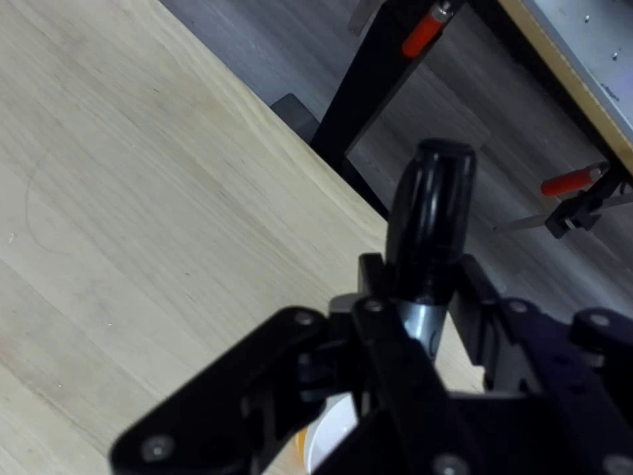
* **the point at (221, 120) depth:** 34 centimeters
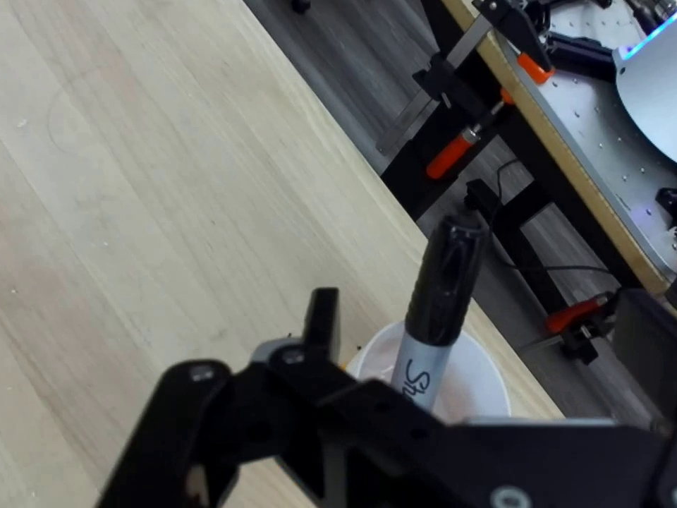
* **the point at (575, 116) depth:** 50 centimeters
